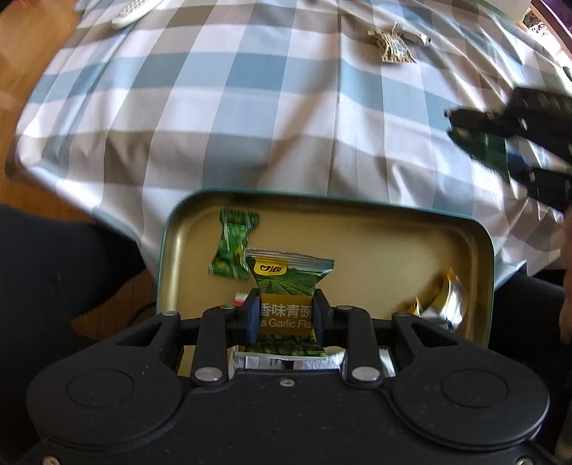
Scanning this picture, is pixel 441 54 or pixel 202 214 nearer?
pixel 202 214

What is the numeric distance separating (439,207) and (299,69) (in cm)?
22.5

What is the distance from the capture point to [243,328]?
0.317ft

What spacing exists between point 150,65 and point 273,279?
0.319m

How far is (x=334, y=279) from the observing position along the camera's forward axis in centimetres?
22.6

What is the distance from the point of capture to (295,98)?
0.860 feet

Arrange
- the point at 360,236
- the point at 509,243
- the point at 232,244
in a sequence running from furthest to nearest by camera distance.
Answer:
1. the point at 509,243
2. the point at 360,236
3. the point at 232,244

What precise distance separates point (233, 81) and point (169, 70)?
0.292ft

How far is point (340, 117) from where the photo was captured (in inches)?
9.65

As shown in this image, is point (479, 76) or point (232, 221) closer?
point (232, 221)

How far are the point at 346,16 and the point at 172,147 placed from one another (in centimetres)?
32.1

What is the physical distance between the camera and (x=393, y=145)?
26.1 cm

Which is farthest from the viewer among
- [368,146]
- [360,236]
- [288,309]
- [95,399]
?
[368,146]

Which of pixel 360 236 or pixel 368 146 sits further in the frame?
pixel 368 146

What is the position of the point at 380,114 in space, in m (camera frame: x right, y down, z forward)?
(0.105, -0.135, 0.268)

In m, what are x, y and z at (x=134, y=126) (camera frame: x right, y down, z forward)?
(-0.171, -0.120, 0.242)

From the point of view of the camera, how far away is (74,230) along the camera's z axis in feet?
0.671

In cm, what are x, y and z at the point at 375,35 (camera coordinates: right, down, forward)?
(12.1, -27.5, 27.9)

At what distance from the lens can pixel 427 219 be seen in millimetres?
228

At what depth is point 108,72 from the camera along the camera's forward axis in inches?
9.90

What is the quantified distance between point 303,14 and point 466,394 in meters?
0.437

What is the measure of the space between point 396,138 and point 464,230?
0.124 meters

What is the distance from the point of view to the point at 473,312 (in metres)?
0.223
